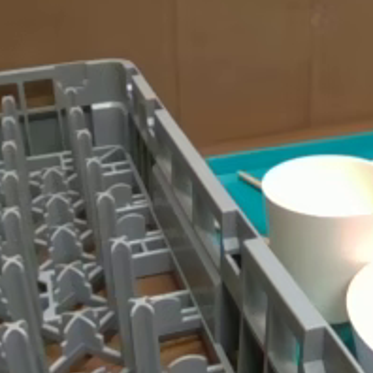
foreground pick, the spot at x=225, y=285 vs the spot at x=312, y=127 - The spot at x=225, y=285
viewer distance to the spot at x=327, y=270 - 34.0 centimeters
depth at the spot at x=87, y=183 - 48.4 centimeters
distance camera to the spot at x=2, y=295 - 37.6 centimeters
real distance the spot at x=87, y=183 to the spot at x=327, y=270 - 21.8 centimeters
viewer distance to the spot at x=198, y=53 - 60.9 centimeters
